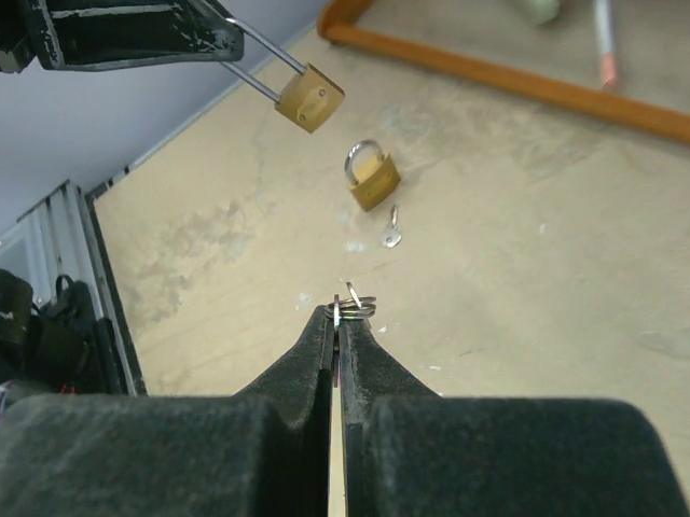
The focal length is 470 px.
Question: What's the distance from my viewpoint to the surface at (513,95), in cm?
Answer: 44.7 cm

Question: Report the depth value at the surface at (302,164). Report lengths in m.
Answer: 0.513 m

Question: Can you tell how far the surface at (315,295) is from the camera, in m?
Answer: 0.431 m

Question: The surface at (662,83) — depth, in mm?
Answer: 394 mm

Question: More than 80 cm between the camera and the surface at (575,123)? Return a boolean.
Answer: False

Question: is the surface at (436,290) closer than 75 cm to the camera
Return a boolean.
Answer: True

